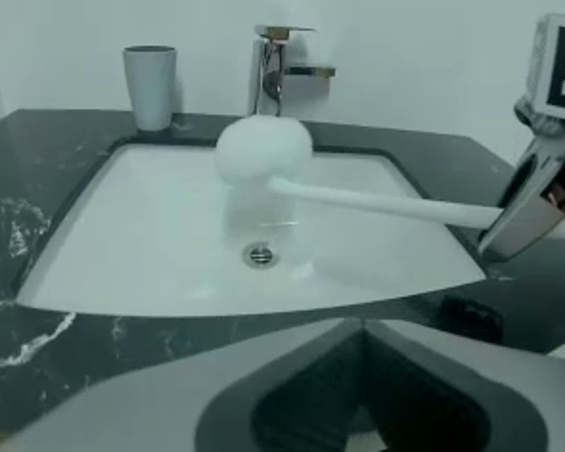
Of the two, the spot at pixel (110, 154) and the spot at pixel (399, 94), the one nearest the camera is the spot at pixel (110, 154).
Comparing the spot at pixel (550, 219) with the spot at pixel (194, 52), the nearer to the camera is the spot at pixel (550, 219).
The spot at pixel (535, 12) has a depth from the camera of 42.7 cm.
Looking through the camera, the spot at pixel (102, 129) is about 49.9 cm away.
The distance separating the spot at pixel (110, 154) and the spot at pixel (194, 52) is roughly 24.8 cm.
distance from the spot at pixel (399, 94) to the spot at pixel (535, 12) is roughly 46.6 cm
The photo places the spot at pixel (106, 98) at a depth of 55.2 cm.
